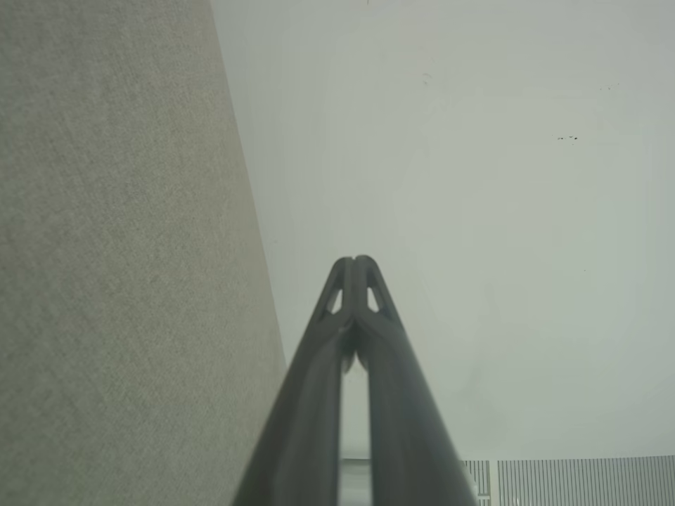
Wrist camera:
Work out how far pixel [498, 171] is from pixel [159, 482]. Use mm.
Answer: I get 628 millimeters.
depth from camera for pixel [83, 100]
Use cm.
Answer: 17.0 centimeters.
